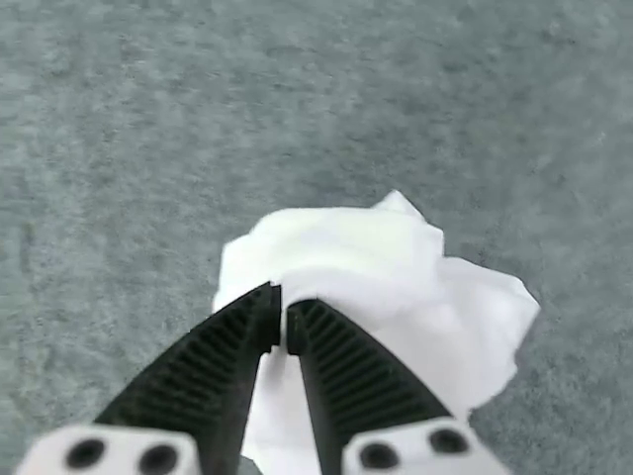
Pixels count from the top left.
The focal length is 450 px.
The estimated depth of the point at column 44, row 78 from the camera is 21.4 centimeters.
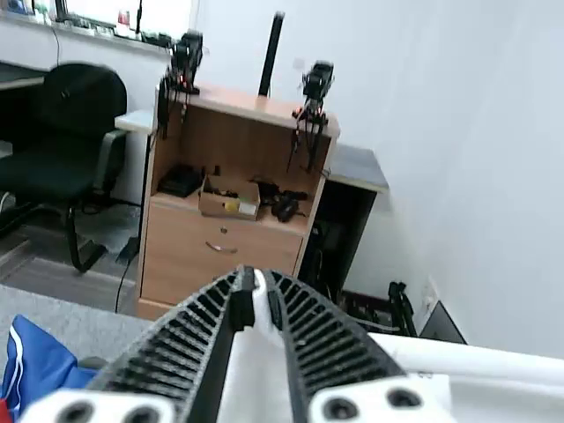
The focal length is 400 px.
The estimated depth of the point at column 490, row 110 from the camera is 145.1 centimeters.
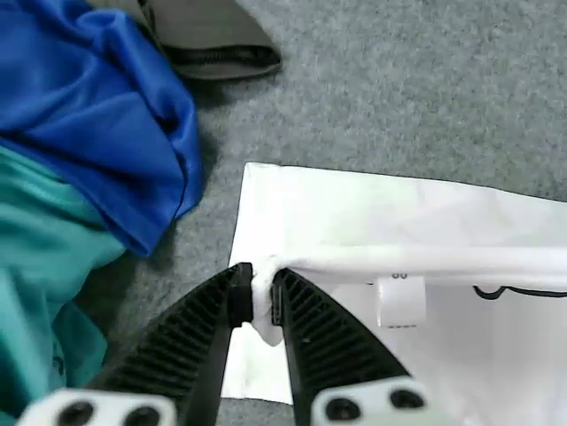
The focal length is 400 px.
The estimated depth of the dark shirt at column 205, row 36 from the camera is 23.5 centimeters.
